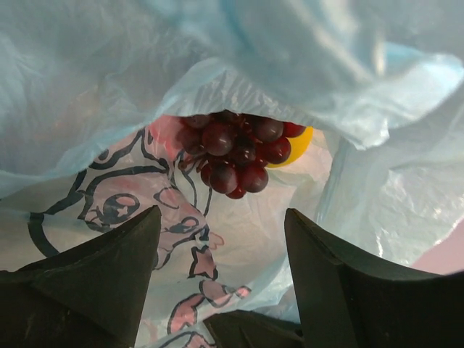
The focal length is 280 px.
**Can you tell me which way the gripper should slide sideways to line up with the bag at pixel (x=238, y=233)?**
Right

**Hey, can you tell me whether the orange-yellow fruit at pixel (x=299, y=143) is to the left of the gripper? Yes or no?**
No

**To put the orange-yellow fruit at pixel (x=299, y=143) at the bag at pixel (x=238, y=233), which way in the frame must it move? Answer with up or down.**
Down

